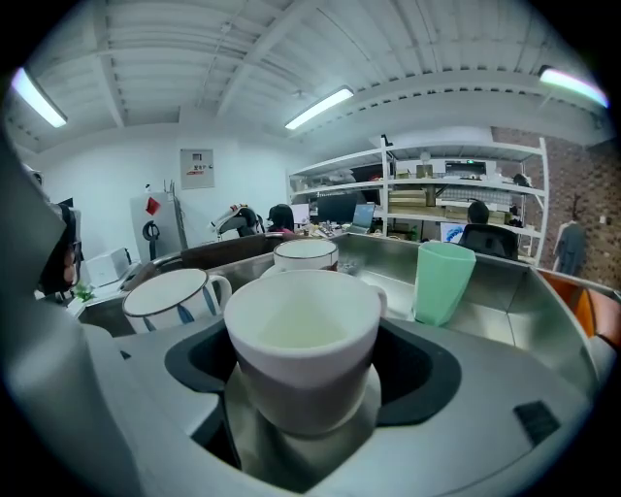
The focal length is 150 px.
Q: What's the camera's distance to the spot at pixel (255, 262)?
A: 0.194 m
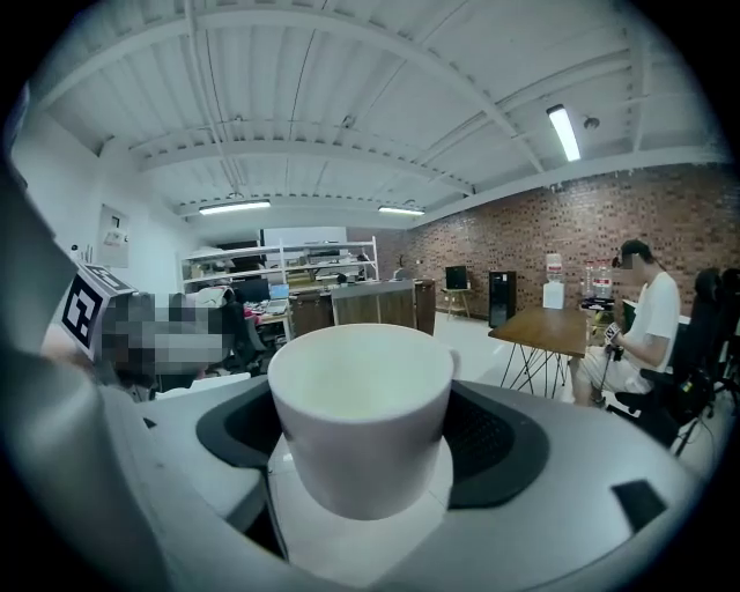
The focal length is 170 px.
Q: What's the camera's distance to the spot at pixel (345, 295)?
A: 1.308 m
